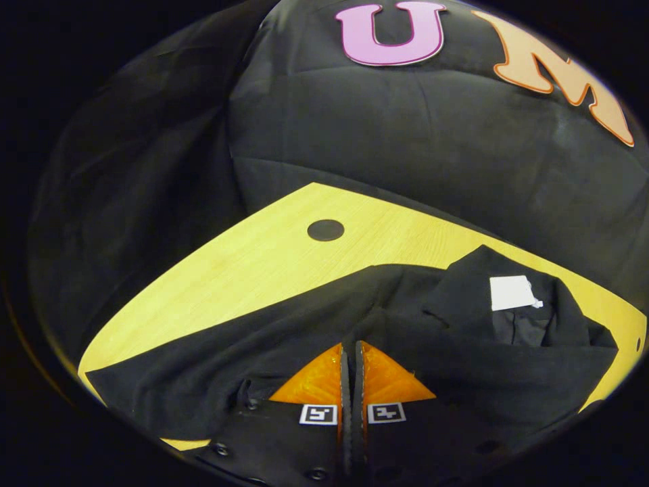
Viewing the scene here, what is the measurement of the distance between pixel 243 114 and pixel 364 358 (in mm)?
757

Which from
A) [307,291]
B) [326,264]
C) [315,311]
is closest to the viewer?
[315,311]

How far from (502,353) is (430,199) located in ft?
1.236

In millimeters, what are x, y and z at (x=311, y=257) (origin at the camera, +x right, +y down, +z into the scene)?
(-14, 16, 242)

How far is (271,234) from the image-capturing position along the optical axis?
27.8 centimetres

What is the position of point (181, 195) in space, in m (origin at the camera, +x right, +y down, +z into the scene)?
(-0.451, -0.181, 0.580)

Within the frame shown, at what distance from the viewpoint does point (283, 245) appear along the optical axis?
0.849 ft

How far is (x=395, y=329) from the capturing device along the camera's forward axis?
16.2 centimetres

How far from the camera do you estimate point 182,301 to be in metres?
0.190

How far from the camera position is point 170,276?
0.709 feet

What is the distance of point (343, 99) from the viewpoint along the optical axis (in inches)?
15.37

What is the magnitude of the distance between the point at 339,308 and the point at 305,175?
1.628ft

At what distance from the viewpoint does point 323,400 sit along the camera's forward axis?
0.225 feet

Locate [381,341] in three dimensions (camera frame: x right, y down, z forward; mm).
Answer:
(44, 86, 154)

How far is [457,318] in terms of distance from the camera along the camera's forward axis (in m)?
0.163

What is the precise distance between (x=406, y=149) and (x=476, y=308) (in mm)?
374

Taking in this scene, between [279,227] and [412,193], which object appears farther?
[412,193]

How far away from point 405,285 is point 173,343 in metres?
0.230

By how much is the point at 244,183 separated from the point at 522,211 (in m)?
0.818

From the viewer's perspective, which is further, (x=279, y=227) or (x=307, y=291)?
(x=279, y=227)

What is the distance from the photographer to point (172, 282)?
0.688ft

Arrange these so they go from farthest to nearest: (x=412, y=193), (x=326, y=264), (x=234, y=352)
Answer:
1. (x=412, y=193)
2. (x=326, y=264)
3. (x=234, y=352)

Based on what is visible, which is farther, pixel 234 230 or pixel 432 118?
pixel 432 118
